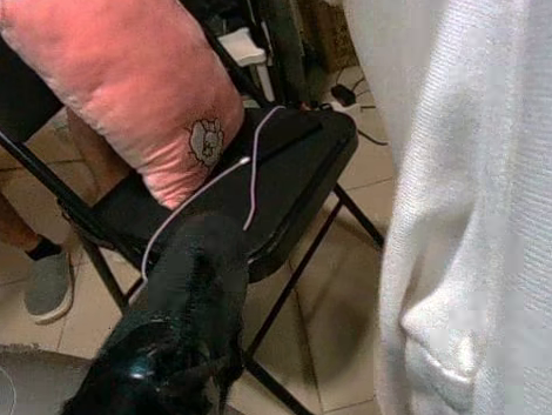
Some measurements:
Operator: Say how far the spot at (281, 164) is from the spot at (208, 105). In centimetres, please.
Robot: about 16.2 cm
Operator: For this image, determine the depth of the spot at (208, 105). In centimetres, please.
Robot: about 79.1 cm
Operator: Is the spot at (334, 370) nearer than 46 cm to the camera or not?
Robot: no
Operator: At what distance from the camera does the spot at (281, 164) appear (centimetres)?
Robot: about 84.0 cm
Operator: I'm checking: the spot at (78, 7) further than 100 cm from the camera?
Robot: no
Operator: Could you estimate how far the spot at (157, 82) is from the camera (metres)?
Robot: about 0.721 m
